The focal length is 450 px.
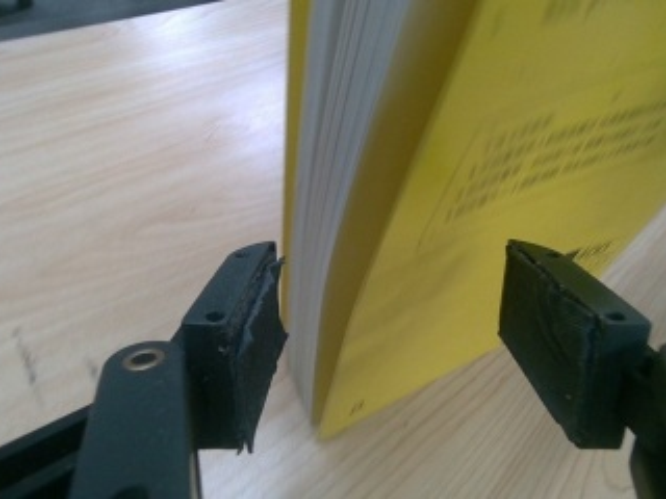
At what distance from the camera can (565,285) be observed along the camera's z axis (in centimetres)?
7.9

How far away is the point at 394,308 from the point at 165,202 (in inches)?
6.85

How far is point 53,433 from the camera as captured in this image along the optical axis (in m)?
0.06

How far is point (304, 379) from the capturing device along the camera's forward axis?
0.18m

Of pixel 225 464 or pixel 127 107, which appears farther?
pixel 127 107

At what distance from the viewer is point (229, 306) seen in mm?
74

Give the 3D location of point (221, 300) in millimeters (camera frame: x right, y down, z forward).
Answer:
(-19, 9, 76)

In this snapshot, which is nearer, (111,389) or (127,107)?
(111,389)

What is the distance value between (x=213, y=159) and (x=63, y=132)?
0.10m

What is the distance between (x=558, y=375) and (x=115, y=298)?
0.20 meters

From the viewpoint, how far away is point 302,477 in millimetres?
176

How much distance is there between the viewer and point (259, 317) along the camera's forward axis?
0.271ft

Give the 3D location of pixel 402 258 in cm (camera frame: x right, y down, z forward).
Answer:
(1.9, 0.2, 12.1)

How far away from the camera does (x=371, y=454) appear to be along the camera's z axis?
0.18m

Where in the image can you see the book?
[527,165]

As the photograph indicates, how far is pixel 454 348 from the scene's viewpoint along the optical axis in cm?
19.2

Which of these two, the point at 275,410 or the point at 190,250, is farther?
the point at 190,250

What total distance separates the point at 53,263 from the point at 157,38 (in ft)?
0.79
